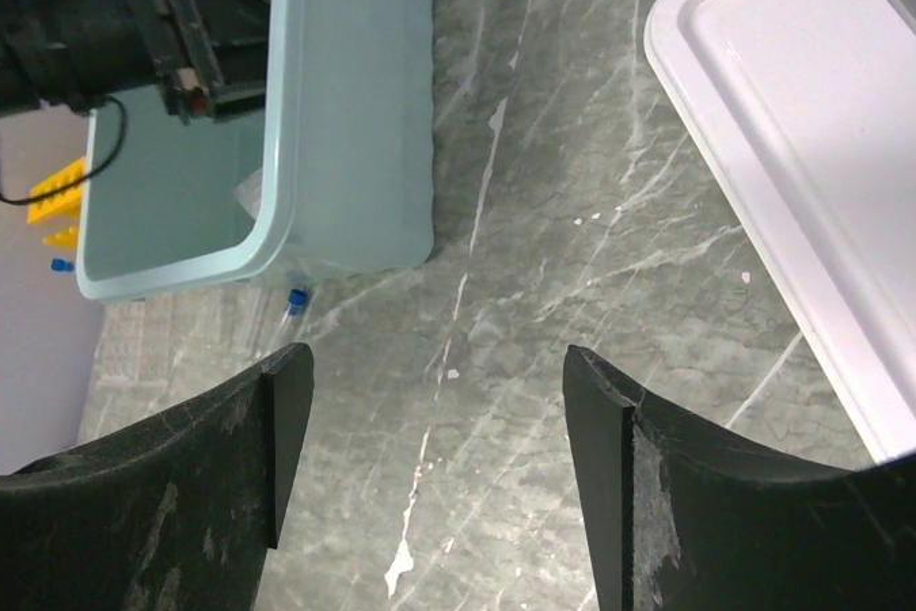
Would the white tray at pixel (866,167) remain out ahead of the end effector after it moves 8 cm forward? Yes or no?
yes

Measure the sideways offset of the teal bin at pixel (335,147) from the jaws.
left: 5.8 cm

From the tips of the fingers, how far forward along the approach axis is the teal bin at pixel (335,147)?
~16.6 cm

State the lateral offset of the blue cap at pixel (299,296) with respect to the gripper tips.
left: 12.0 cm

Forward gap along the tool axis between gripper tips and the blue cap at pixel (299,296)?
~20.7 cm

